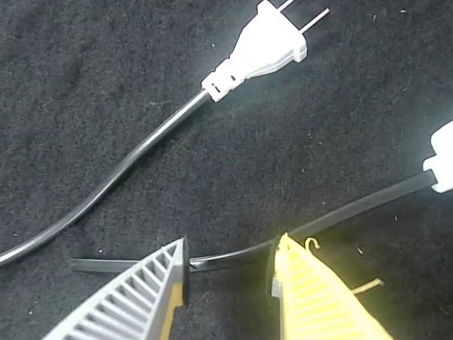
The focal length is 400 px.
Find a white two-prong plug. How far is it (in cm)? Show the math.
Pixel: (270, 41)
Opposite edges: (242, 31), (286, 63)
Size in pixels = sqrt((286 - 242)^2 + (63 - 31)^2) = 54 px
Physical size ≈ 2.0 cm
Depth = focal length * physical size / size in pixels = 400 * 2.0 / 54 = 14.8 cm
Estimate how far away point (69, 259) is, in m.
0.154
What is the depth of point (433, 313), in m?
0.133
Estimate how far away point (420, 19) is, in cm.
15.2
